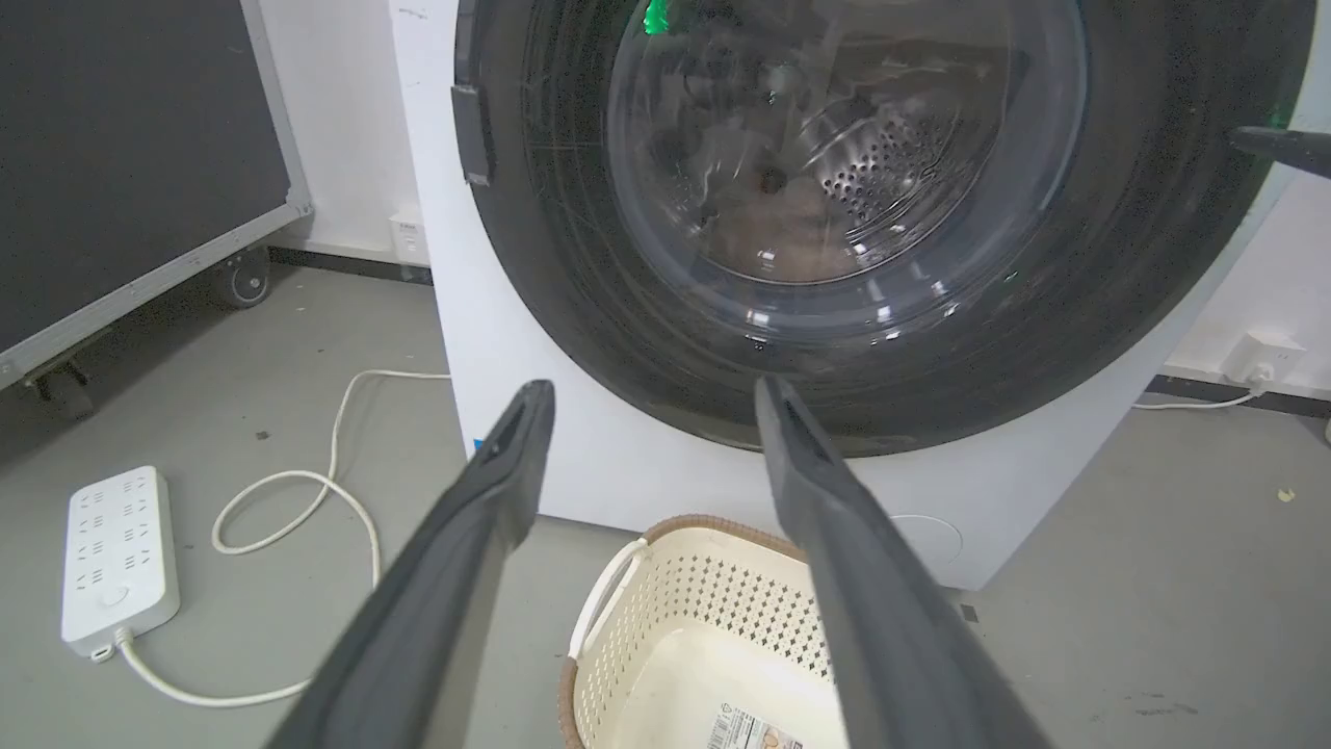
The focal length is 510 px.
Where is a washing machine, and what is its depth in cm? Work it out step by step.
Position in the image: (903, 201)
Edges: (437, 294), (1210, 294)
Size in pixels = 1210 - 437 = 773 px
True size ~ 61.0 cm
Depth = focal length * true size / size in pixels = 510 * 61.0 / 773 = 40.2 cm
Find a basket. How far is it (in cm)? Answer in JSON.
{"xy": [695, 667], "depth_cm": 51.7}
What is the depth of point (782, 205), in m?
0.41
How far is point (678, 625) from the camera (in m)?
0.54
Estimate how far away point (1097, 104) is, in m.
0.29
